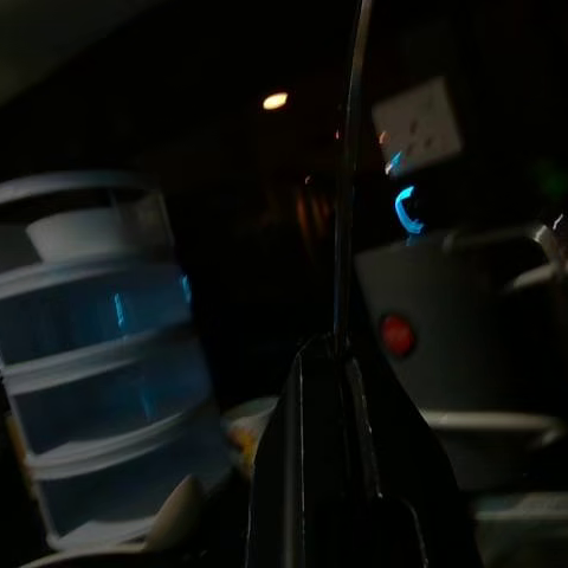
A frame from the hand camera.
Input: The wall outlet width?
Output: 8.1 centimeters
